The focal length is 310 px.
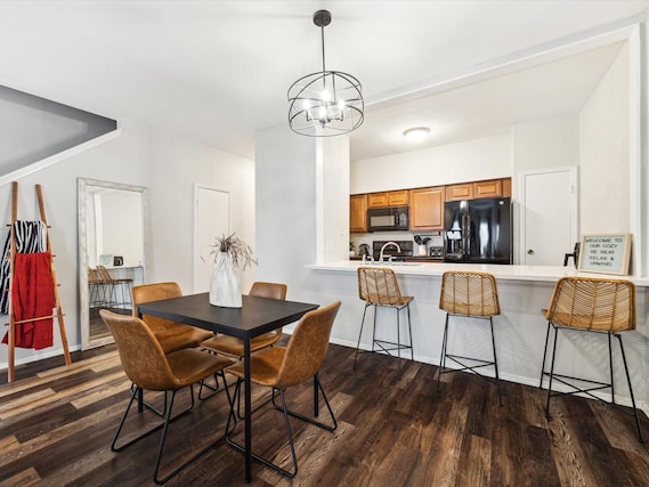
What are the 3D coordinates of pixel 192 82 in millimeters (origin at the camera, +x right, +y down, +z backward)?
(-1284, -1553, -2905)

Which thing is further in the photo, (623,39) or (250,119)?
(250,119)

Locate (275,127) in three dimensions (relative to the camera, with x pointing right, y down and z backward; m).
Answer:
(-0.65, -1.53, -4.00)

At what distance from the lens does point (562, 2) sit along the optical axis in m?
2.08

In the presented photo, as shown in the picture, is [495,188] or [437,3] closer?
[437,3]

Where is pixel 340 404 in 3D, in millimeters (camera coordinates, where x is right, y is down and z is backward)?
(113, 1201, -2301)

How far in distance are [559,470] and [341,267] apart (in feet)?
7.18

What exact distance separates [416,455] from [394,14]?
2.79 meters

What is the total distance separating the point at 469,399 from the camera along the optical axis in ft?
7.88

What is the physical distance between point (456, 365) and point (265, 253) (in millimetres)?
2579

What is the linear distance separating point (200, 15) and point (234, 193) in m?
3.22

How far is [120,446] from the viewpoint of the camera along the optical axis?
175cm

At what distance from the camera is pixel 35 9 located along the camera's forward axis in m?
1.93

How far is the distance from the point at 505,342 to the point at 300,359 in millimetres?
2027

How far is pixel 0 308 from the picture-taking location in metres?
2.69

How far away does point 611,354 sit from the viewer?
232 centimetres

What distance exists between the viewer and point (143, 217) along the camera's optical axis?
383 cm

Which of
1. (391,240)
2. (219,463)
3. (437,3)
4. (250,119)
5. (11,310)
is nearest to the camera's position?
(219,463)

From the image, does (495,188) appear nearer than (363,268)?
No

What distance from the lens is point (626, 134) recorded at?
2.64 m

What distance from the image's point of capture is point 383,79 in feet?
9.69

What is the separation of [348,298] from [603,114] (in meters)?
3.14

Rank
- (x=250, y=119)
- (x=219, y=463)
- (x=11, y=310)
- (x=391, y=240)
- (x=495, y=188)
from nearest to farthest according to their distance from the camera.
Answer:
1. (x=219, y=463)
2. (x=11, y=310)
3. (x=250, y=119)
4. (x=495, y=188)
5. (x=391, y=240)
